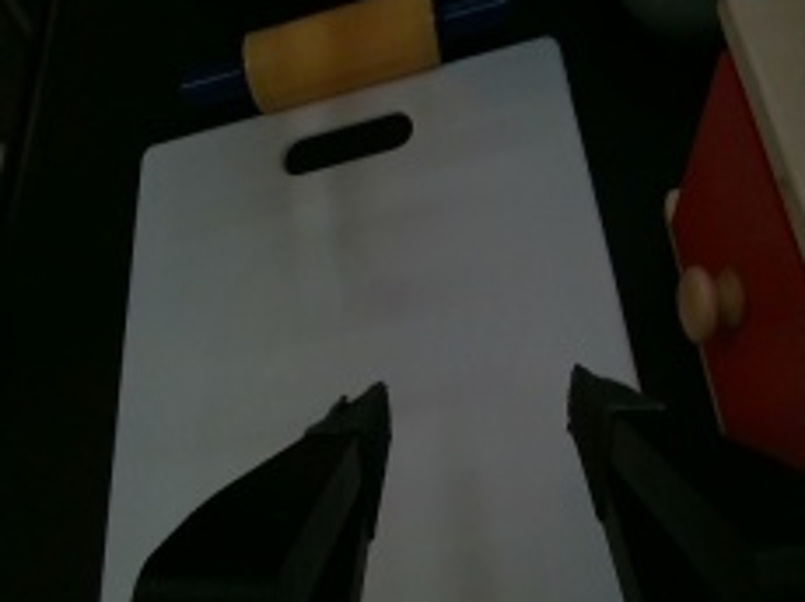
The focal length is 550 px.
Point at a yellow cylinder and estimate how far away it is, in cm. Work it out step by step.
Position in the image: (386, 36)
Edge pixels: (250, 76), (432, 24)
Apparent span = √((432 − 250)² + (76 − 24)²) = 189 px
Actual span ≈ 10.7 cm
Distance = focal length × actual span / apparent span = 550 × 10.7 / 189 = 31.1 cm
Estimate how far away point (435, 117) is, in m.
0.322
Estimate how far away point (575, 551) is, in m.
0.237
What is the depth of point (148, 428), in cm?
28.3
